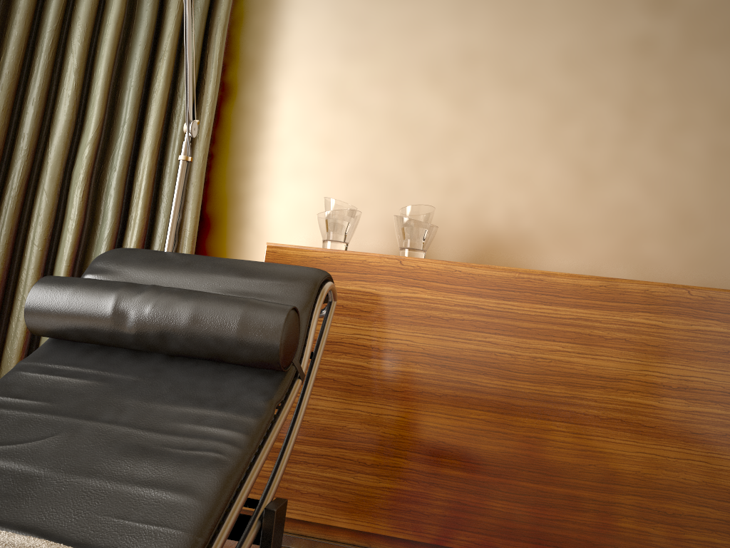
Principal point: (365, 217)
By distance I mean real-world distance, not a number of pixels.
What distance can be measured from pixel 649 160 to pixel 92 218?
201 cm

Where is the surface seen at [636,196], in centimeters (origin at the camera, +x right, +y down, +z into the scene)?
(99, -8, 230)

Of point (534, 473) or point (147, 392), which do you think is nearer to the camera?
point (147, 392)

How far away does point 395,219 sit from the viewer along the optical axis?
2113 mm

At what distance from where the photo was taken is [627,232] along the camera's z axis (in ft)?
7.50

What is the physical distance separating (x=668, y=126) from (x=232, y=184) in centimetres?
169

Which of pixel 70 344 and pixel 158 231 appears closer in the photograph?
pixel 70 344

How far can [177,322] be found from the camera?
123cm

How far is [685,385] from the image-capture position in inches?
69.4

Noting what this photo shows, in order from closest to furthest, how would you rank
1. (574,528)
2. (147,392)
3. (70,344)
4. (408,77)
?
(147,392)
(70,344)
(574,528)
(408,77)

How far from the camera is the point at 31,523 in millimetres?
914

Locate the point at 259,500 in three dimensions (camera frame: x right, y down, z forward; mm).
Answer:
(-194, 522, 1160)

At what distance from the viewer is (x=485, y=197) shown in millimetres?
2392

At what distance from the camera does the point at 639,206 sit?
229cm

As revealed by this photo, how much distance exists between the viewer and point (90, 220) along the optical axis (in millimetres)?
2194

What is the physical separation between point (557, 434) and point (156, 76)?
1804 millimetres

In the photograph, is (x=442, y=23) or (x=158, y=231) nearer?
(x=158, y=231)

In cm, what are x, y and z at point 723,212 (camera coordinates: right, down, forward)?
(128, -2, 224)

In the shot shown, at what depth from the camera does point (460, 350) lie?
6.16 feet

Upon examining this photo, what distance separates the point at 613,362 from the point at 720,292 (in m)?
0.36

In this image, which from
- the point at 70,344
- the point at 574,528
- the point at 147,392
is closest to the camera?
the point at 147,392

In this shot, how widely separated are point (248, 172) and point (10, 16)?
98cm

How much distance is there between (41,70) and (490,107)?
1.60 m
